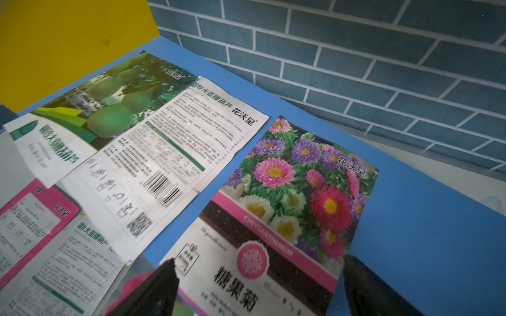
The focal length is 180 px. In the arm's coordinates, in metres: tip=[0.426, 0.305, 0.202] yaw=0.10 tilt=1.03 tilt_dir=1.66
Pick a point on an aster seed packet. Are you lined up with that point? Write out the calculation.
Aster seed packet: pixel (262, 248)
Where the gripper would land if lowered vertically: (255, 271)
Error right in the image: about 0.004 m
Error up in the image: about 0.015 m
Image right, in the arm's axes = (cos(yaw), sin(yaw)) = (cos(0.10), sin(0.10)) = (0.995, 0.100)
Image up, in the arm's axes = (-sin(yaw), cos(yaw)) = (-0.100, 0.995)
Move = error right * image right + error up * image up = 0.004 * (0.995, 0.100) + 0.015 * (-0.100, 0.995) = (0.002, 0.015) m
Goal = tip + move = (0.426, 0.305) + (0.002, 0.015) = (0.428, 0.320) m
Length of the move = sqrt(0.002^2 + 0.015^2) = 0.015 m
Lined up (within 0.02 m)? 0.015 < 0.02, so yes
